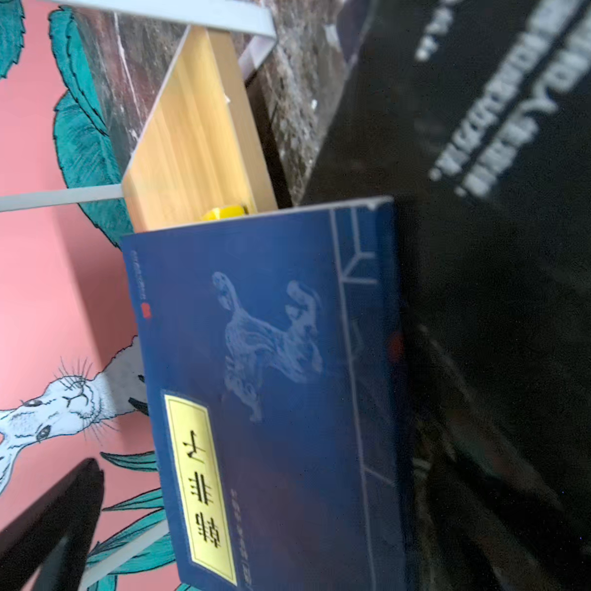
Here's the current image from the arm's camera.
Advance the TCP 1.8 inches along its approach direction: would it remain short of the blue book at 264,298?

Nope

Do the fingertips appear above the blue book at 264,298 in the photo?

Nope

